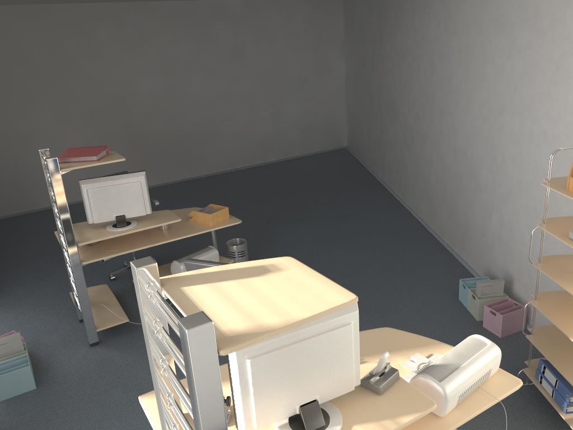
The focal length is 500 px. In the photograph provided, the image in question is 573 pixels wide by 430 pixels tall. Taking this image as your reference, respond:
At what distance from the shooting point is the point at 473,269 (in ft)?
15.7

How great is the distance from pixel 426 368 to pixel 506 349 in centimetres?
183

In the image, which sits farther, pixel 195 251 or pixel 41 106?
pixel 41 106

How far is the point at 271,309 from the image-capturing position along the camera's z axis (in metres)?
1.49

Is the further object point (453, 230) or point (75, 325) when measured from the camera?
point (453, 230)

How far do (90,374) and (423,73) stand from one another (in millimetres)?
4565

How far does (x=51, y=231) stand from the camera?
6.83m

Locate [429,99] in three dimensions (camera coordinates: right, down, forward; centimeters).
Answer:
(160, -129, 556)

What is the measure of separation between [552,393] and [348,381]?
1.74 m

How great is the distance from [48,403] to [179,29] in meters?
6.54

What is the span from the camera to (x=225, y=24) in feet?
28.4

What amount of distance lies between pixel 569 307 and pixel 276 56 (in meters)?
7.52

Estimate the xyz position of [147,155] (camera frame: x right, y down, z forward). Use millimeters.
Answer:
(-2381, -1011, 8498)

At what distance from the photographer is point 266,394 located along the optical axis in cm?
172

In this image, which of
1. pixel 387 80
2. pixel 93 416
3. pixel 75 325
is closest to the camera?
pixel 93 416

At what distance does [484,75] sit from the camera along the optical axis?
421cm

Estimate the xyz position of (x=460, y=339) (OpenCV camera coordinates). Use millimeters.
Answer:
(1324, 949, 3781)

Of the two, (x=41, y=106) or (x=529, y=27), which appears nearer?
(x=529, y=27)

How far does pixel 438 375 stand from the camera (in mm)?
2055

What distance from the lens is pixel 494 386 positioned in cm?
219

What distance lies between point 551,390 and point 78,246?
3.40m

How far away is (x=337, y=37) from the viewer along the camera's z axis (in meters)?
9.90

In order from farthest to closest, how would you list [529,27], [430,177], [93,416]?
[430,177]
[529,27]
[93,416]
